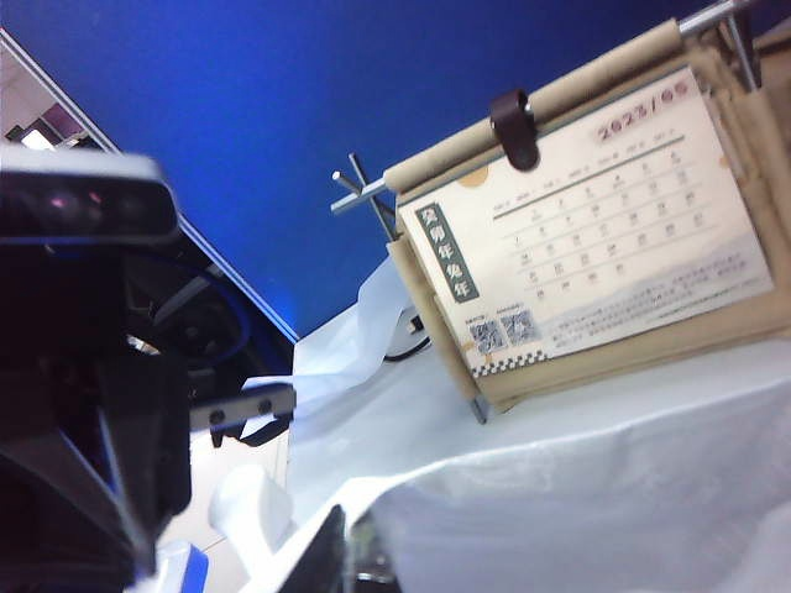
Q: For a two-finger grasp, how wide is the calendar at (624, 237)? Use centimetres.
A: Best guess: 11.1 centimetres.
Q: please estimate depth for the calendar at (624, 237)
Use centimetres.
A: That's 27.7 centimetres.
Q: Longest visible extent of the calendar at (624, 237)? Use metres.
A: Around 0.160 metres long.
